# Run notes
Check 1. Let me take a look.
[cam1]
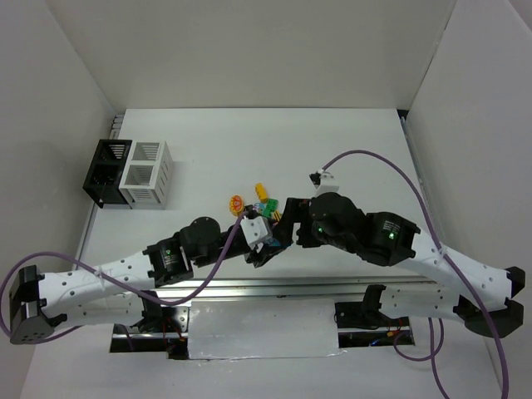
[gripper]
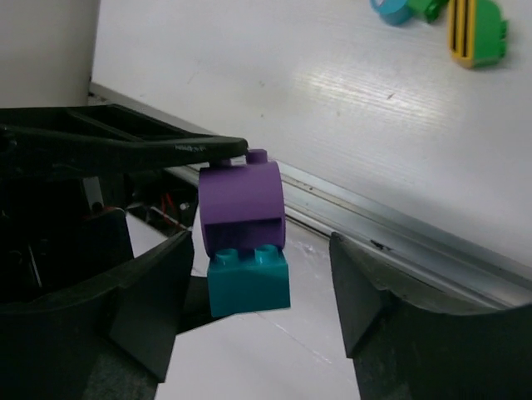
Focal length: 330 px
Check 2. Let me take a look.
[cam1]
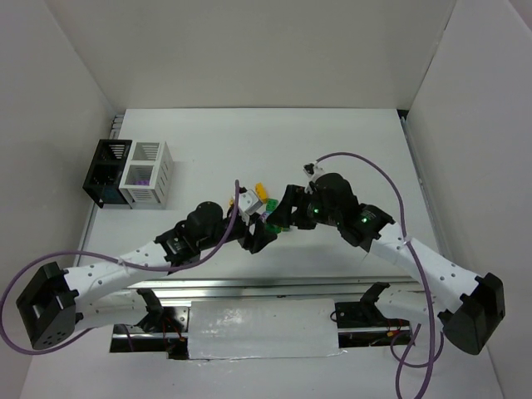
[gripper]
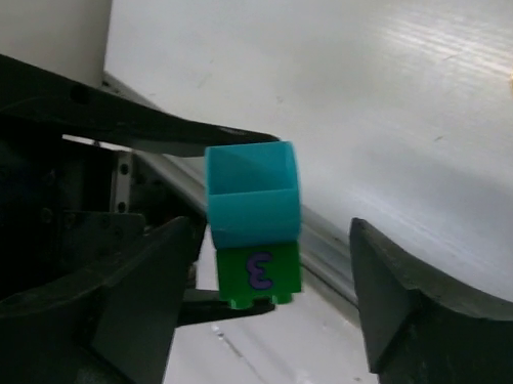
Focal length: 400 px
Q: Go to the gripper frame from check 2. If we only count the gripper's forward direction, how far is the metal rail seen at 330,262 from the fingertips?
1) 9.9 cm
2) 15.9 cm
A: 1) 9.9 cm
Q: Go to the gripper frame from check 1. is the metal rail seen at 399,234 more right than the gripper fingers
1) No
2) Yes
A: 2) Yes
